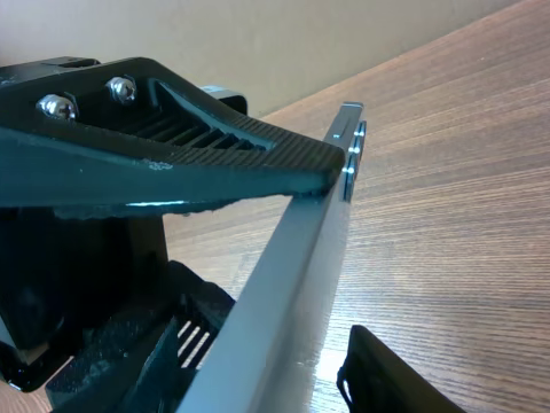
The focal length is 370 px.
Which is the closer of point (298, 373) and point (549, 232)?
point (298, 373)

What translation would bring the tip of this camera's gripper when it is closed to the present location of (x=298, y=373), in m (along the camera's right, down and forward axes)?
(0.008, -0.004, -0.027)

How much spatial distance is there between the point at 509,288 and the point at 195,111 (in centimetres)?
20.5

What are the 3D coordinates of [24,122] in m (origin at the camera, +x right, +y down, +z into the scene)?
(-0.048, -0.016, 0.069)

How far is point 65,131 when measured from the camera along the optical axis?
7.0cm

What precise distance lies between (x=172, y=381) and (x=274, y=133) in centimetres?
6.5

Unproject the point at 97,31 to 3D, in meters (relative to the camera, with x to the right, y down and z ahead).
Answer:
(-0.300, -0.296, 0.613)

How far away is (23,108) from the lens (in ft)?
0.235

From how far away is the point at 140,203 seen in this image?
71 millimetres

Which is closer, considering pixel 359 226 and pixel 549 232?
pixel 549 232

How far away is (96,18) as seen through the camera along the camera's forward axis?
1.940ft

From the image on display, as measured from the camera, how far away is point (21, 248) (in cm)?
9.5

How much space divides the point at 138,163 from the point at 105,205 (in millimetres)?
12

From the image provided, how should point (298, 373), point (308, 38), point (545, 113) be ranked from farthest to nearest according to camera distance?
1. point (308, 38)
2. point (545, 113)
3. point (298, 373)

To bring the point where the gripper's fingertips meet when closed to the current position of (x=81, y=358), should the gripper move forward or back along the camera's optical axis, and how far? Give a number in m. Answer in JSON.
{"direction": "forward", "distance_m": 0.024}

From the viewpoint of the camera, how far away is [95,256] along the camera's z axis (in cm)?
12.4

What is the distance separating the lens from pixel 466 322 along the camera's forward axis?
214 mm

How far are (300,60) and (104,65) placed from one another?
1.536 feet

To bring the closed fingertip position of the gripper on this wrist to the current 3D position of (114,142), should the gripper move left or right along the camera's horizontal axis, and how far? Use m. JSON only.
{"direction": "left", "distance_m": 0.028}

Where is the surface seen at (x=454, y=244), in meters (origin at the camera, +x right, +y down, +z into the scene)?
(0.119, 0.026, 0.251)

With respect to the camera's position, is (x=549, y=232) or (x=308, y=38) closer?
(x=549, y=232)

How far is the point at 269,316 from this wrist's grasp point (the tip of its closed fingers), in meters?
0.046

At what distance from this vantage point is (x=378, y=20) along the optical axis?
0.444 m

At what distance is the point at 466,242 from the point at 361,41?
0.325 metres

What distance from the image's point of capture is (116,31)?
0.599 metres

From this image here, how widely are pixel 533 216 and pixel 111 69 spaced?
244 millimetres

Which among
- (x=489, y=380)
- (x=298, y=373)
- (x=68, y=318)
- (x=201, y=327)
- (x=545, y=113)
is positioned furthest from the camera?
(x=545, y=113)
